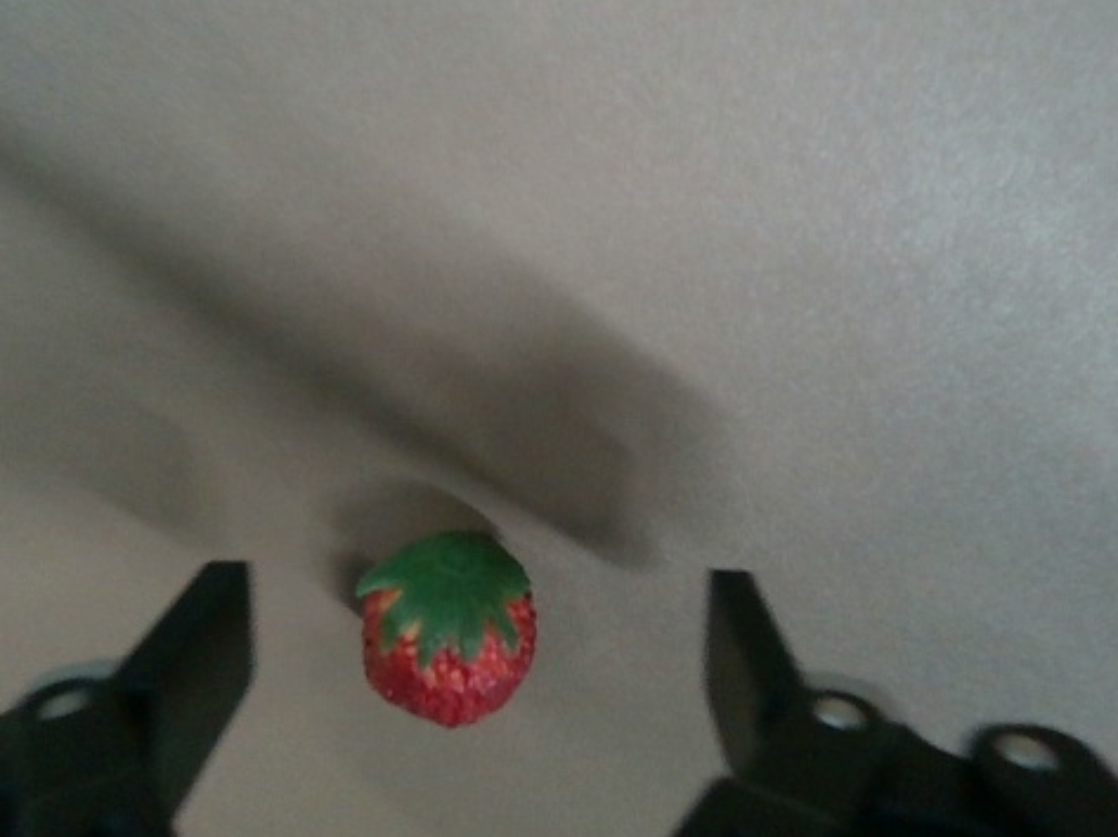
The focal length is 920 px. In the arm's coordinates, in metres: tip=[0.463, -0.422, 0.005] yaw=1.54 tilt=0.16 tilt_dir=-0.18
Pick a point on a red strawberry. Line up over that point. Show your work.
Red strawberry: pixel (447, 608)
Spot straight below the gripper: (479, 633)
Error right in the picture: about -0.003 m
Error up in the picture: about 0.011 m
Picture right, in the arm's axes = (cos(yaw), sin(yaw)) = (cos(1.54), sin(1.54)) = (0.031, 1.000)
Picture up, in the arm's axes = (-sin(yaw), cos(yaw)) = (-1.000, 0.031)
Move = error right * picture right + error up * picture up = -0.003 * (0.031, 1.000) + 0.011 * (-1.000, 0.031) = (-0.011, -0.003) m
Target = tip + move = (0.463, -0.422) + (-0.011, -0.003) = (0.452, -0.425) m
Distance to move = sqrt((-0.011)^2 + (-0.003)^2) = 0.011 m
Lined up already (within 0.02 m)? 0.011 < 0.02, so yes
